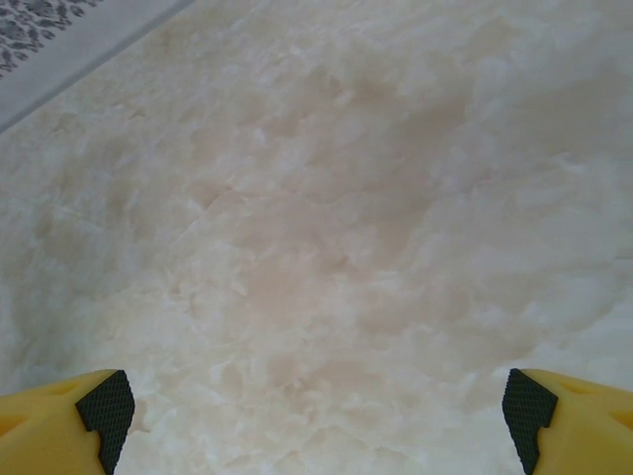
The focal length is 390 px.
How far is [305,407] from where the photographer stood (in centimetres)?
25.1

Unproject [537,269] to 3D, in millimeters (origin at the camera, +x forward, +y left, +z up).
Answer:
(210, -120, -15)

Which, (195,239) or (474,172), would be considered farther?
(195,239)

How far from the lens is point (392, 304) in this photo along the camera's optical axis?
0.242 m

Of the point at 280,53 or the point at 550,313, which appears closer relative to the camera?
the point at 550,313

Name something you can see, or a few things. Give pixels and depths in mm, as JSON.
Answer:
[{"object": "table", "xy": [326, 228], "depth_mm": 279}]

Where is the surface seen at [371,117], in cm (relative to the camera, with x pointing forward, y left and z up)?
(28.6, -4.0, 9.1)

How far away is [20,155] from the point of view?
0.540 metres

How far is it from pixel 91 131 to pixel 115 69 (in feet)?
0.274

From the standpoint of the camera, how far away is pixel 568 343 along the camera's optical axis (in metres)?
0.195

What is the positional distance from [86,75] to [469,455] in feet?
1.952

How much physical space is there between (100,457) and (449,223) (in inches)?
8.27

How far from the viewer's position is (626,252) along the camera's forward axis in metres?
0.194

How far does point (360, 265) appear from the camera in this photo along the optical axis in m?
0.259

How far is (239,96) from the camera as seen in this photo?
1.174ft

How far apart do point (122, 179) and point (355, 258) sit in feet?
0.940

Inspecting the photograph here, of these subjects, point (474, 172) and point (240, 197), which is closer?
point (474, 172)

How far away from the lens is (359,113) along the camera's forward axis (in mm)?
291
